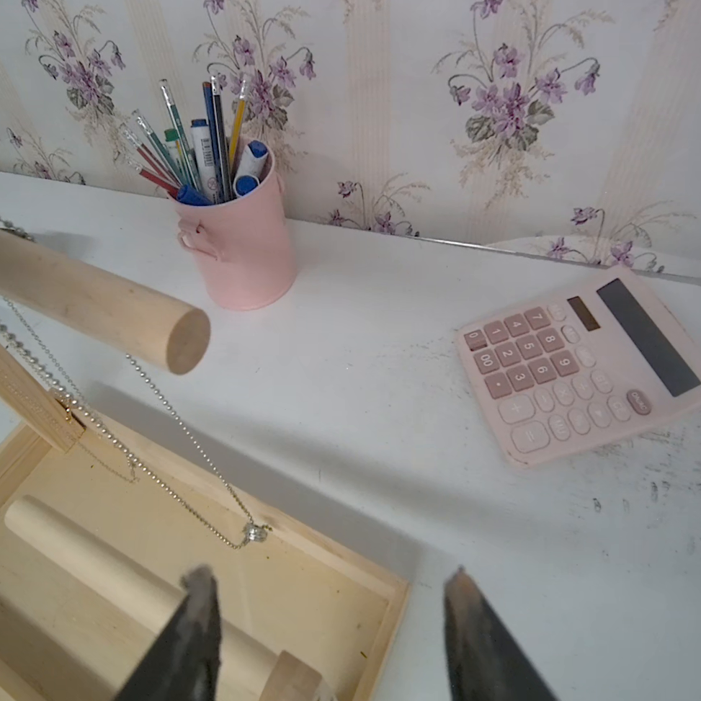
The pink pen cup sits 32.8 centimetres from the gripper's fingertips.
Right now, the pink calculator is 32.5 centimetres from the gripper tips.
